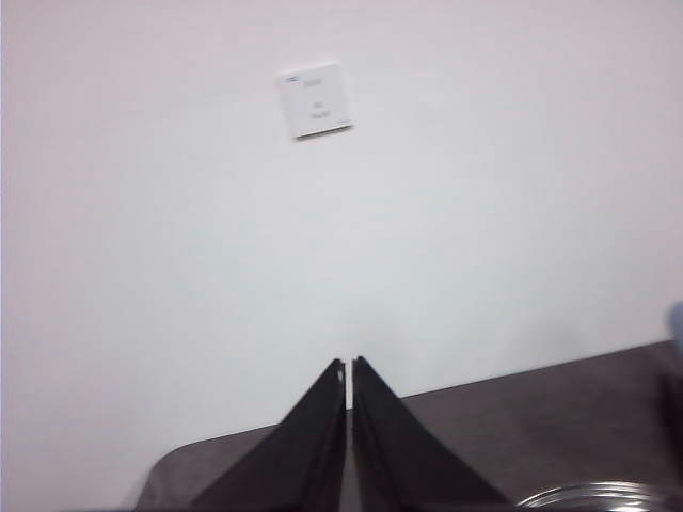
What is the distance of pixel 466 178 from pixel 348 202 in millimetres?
193

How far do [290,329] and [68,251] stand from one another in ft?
1.159

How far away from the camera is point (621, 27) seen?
74.5cm

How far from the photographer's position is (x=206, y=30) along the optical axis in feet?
2.240

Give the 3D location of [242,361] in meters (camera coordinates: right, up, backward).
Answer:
(-0.186, -0.175, -0.801)

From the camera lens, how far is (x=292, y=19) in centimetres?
69.0

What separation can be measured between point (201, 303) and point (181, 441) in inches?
9.83

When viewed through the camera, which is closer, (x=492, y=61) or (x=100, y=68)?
(x=100, y=68)

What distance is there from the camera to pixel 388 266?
0.790 meters

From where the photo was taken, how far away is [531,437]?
710mm

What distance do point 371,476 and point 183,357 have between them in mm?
768

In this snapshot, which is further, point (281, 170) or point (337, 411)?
point (281, 170)

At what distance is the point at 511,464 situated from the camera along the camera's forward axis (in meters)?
0.668

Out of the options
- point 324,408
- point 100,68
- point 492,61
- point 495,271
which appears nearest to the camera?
point 324,408

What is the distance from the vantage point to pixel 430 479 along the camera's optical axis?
7.4 cm

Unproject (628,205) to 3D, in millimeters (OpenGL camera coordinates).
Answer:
(455, 83, -814)

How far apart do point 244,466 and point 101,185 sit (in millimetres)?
741

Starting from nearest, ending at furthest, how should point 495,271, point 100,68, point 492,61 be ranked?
point 100,68
point 492,61
point 495,271

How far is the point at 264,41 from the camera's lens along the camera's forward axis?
693mm

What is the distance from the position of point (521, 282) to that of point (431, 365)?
0.209 metres

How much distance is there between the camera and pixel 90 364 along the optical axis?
774mm

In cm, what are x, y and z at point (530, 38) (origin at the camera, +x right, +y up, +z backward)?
(26.4, 32.6, -73.4)

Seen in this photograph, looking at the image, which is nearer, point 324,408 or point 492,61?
point 324,408
